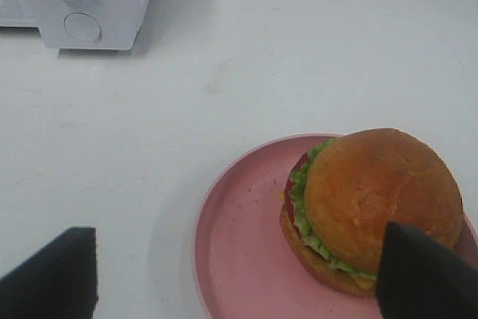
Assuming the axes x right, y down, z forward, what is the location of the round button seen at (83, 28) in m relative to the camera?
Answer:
(-0.155, -0.105, 0.497)
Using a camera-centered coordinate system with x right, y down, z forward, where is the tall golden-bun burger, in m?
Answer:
(0.077, 0.030, 0.306)
